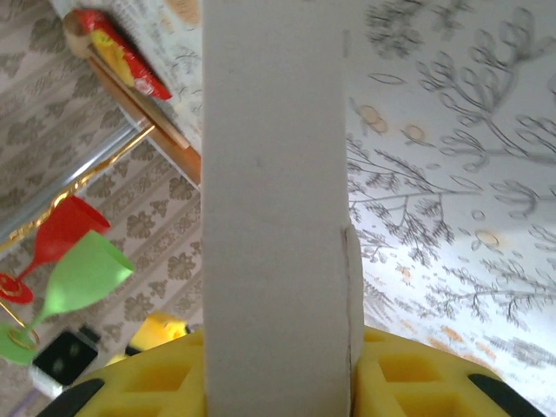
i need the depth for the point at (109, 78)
41.6 centimetres.
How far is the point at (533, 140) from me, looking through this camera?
9.1 centimetres.
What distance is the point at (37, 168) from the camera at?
69.1 centimetres.
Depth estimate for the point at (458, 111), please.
10.2 centimetres.
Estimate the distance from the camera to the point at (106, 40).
31.6 centimetres.
